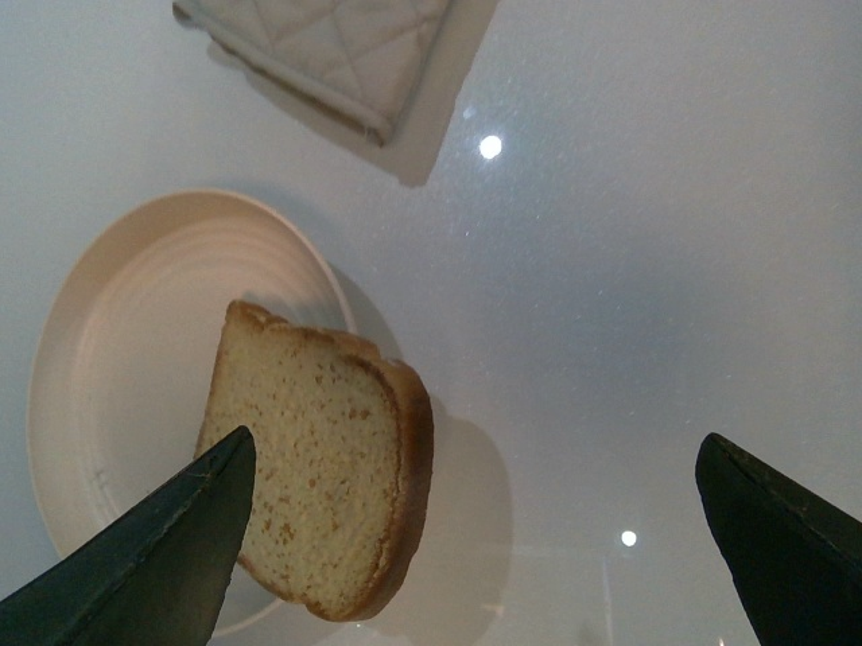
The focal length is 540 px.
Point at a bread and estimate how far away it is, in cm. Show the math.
Position in the image: (323, 459)
Edge pixels: (285, 599), (344, 332)
Apparent size = √((344 − 285)² + (599 − 332)²) = 273 px
Actual size ≈ 10.6 cm
Distance from the camera = focal length × actual size ÷ apparent size = 540 × 10.6 ÷ 273 = 21.0 cm
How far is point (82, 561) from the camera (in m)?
0.067
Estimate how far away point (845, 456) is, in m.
0.200
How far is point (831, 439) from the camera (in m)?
0.203
